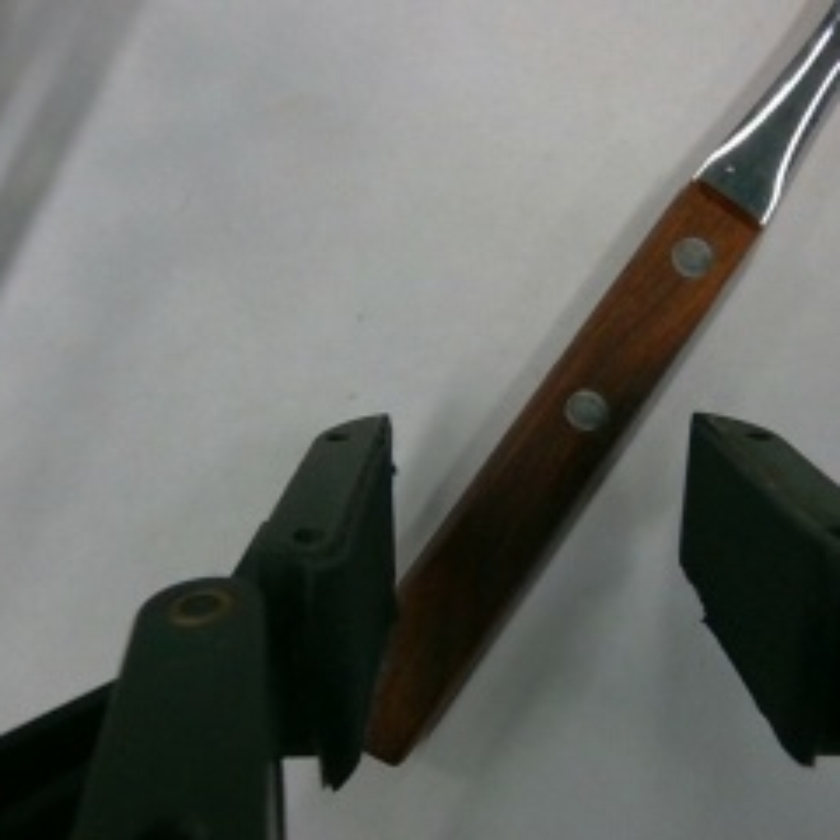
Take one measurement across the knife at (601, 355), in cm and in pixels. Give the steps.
True size ~ 1.4 cm
Edges: (574, 337), (652, 389)
Apparent size = sqrt((652 - 574)**2 + (389 - 337)**2) = 94 px
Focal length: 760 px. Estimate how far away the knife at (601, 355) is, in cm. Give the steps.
Depth = focal length * true size / apparent size = 760 * 1.4 / 94 = 11.3 cm
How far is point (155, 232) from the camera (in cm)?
12.2
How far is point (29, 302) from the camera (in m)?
0.12
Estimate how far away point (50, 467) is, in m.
0.12
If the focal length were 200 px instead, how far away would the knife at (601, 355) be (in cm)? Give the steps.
Depth = focal length * true size / apparent size = 200 * 1.4 / 94 = 3.0 cm
